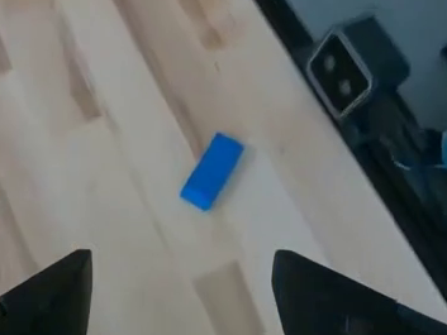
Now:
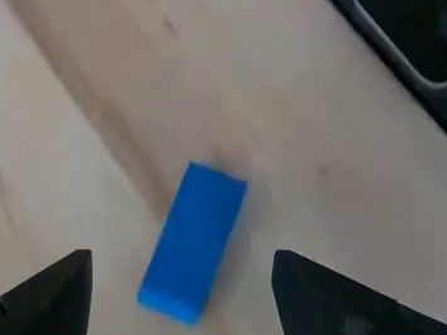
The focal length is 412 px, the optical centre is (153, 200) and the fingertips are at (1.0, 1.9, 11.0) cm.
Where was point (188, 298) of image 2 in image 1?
[208, 194]
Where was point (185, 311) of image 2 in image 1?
[204, 203]
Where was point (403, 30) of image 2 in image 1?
[327, 87]
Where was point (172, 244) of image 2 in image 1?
[201, 172]
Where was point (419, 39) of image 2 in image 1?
[335, 93]
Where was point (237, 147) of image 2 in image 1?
[242, 129]
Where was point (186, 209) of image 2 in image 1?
[212, 155]
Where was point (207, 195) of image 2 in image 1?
[224, 146]
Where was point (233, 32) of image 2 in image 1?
[249, 76]
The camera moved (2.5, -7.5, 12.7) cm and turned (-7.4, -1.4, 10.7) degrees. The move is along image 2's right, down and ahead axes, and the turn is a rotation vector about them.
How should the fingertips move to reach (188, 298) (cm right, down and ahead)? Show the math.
In image 1: (208, 194)
Lens distortion: small
Without the rotation = (208, 194) rotated by (7.4, 1.4, -10.7) degrees = (212, 129)
Parallax in y = 129 − 298 = -169 px
Pixels from centre = 129 − 200 = -71 px
Depth = (focal length × move down − pixels from centre × move ahead) / parallax = (412 × (-7.5) − (-71) × 12.7) / (-169) = (-3090 − (-901.7)) / (-169) = -2188.3 / (-169) = 12.9 cm
Right of the camera = (x − centre x) × depth / focal length = (188 − 153) × 12.9 / 412 = 1.1 cm
Down from the camera = (y − centre y) × depth / focal length = (298 − 200) × 12.9 / 412 = 3.1 cm
From the fingertips = (right, down, depth) − fingertips = (1.1, 3.1, 12.9) − (1.0, 1.9, 11.0) = (0.1, 1.2, 1.9) cm
Is that point where the fingertips would close? no
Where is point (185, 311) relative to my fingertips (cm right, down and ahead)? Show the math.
In image 1: (204, 203)
Lens distortion: small
Without the rotation = (204, 203) rotated by (7.4, 1.4, -10.7) degrees = (209, 139)
Parallax in y = 139 − 311 = -172 px
Pixels from centre = 139 − 200 = -61 px
Depth = (focal length × move down − pixels from centre × move ahead) / parallax = (412 × (-7.5) − (-61) × 12.7) / (-172) = (-3090 − (-774.7)) / (-172) = -2315.3 / (-172) = 13.5 cm
Right of the camera = (x − centre x) × depth / focal length = (185 − 153) × 13.5 / 412 = 1.0 cm
Down from the camera = (y − centre y) × depth / focal length = (311 − 200) × 13.5 / 412 = 3.6 cm
From the fingertips = (right, down, depth) − fingertips = (1.0, 3.6, 13.5) − (1.0, 1.9, 11.0) = (0.0, 1.7, 2.5) cm
Is that point where the fingertips would close? no
